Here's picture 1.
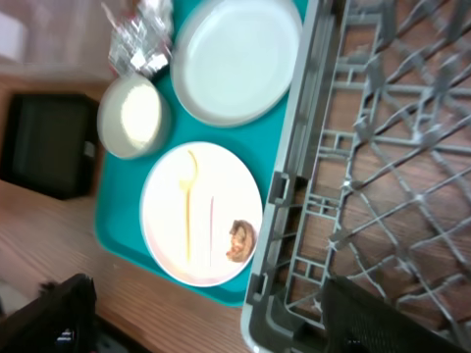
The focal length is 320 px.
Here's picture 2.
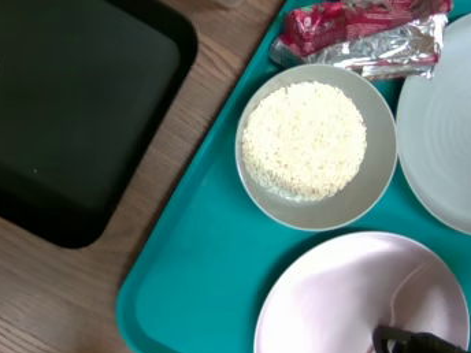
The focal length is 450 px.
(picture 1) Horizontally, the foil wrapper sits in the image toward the left.
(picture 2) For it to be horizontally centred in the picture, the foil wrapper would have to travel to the left.
